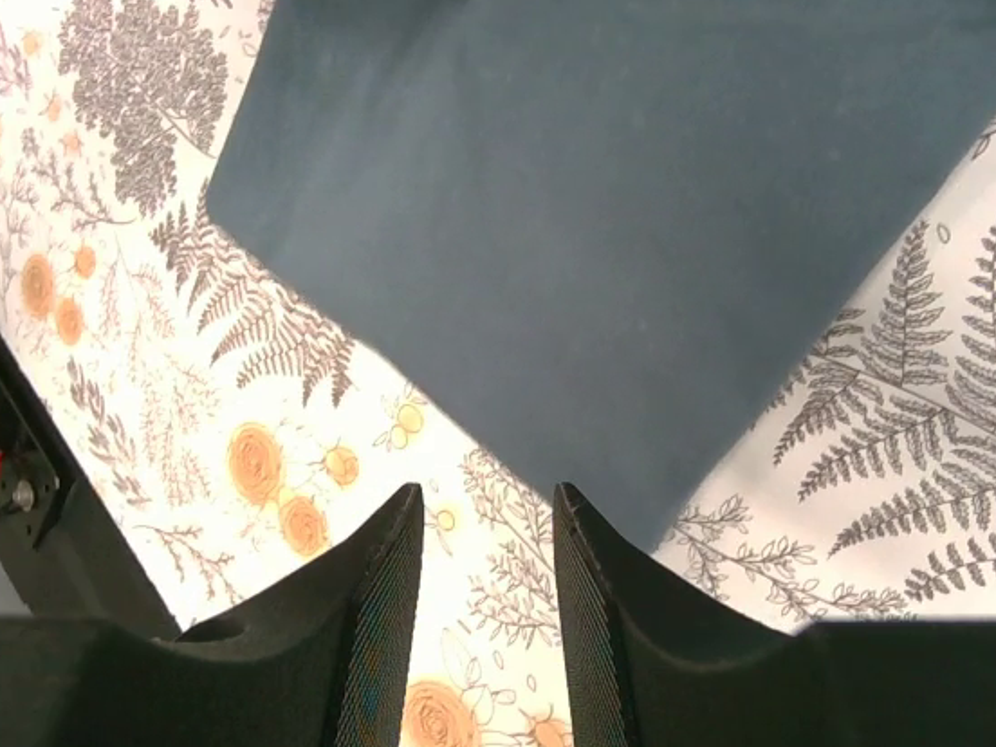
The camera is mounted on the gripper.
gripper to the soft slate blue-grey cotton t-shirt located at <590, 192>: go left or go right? Right.
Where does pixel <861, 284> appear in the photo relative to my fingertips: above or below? Above.
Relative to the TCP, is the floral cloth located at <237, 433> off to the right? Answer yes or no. No.
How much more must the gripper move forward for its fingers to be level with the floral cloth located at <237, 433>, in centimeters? 12.9 centimeters.
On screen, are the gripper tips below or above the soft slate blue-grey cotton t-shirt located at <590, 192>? Below.
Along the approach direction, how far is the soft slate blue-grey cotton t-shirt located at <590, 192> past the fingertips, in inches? 5.0 inches.
